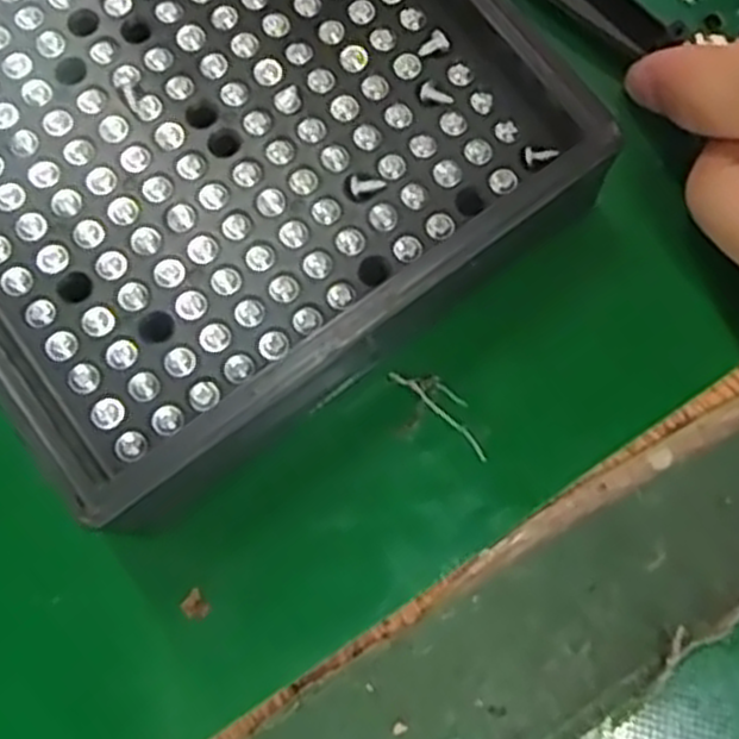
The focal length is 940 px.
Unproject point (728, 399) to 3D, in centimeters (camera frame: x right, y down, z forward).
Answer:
(5.7, 0.5, 14.7)

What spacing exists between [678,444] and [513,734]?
4.9cm

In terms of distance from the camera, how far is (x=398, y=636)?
140 millimetres

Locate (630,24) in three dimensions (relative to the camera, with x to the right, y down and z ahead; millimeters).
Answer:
(44, -58, 153)

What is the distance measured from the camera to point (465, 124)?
14.0cm

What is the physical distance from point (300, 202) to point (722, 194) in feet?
0.20

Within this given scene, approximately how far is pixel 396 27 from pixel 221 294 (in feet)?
0.17

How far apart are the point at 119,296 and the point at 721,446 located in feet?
0.31

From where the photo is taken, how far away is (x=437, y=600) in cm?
14.1

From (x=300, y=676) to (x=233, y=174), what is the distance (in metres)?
0.07

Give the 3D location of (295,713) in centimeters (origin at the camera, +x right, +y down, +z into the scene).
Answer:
(-1.0, 4.9, 13.9)

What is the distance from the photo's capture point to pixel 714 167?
5.42 inches

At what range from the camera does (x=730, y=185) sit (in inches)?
5.23

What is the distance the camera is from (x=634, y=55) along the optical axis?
0.503 ft

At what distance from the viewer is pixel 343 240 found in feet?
0.45

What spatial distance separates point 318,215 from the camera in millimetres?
139

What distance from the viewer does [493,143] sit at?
14.0cm
